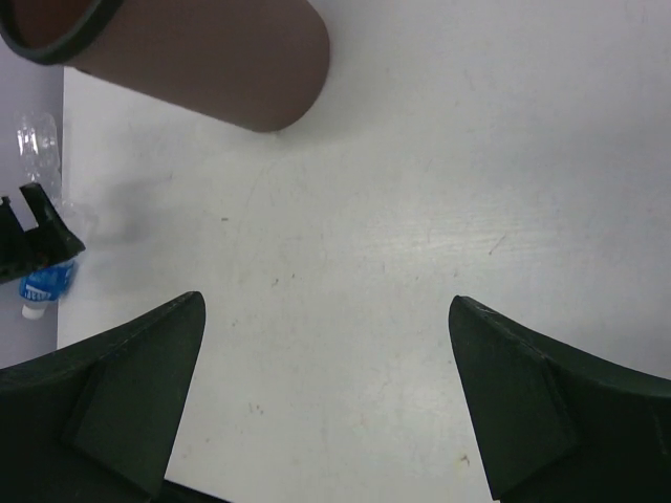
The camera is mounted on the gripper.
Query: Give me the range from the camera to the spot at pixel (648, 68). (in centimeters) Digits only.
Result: 31
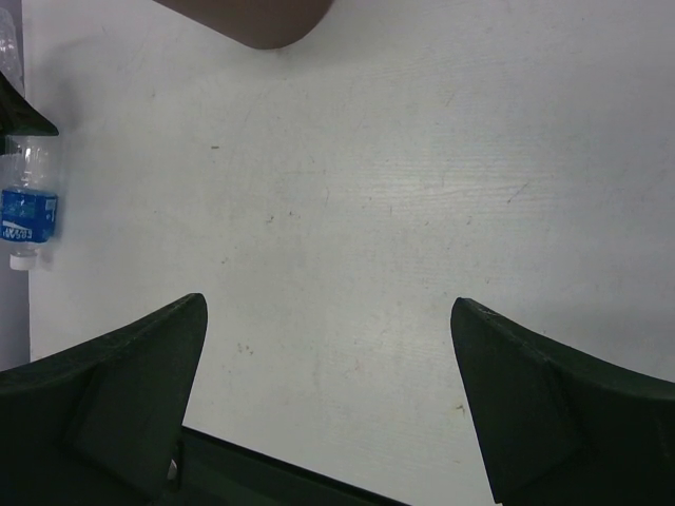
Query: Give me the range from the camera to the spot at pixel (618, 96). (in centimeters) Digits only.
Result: 30
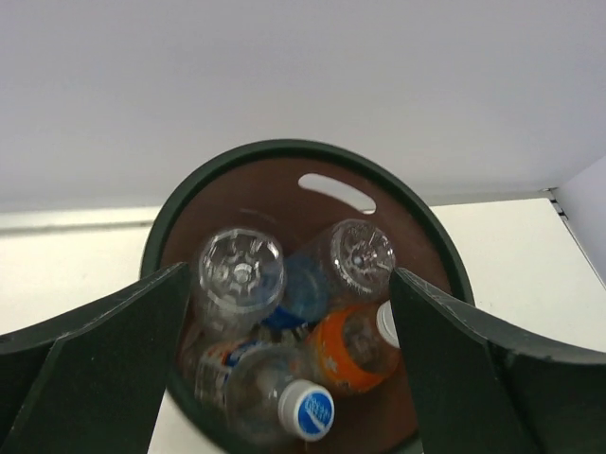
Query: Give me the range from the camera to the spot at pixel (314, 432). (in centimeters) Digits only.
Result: 19
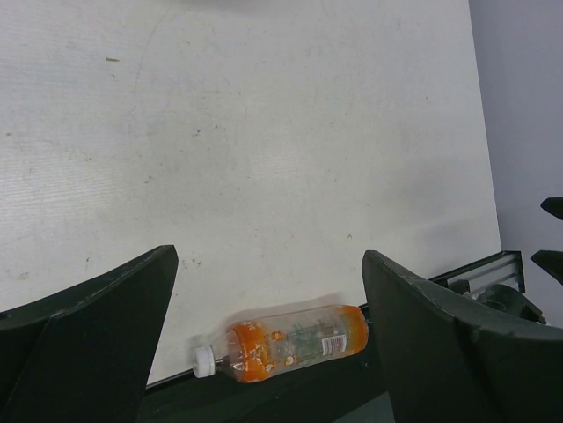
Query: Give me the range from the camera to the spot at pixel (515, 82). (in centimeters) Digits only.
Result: 71
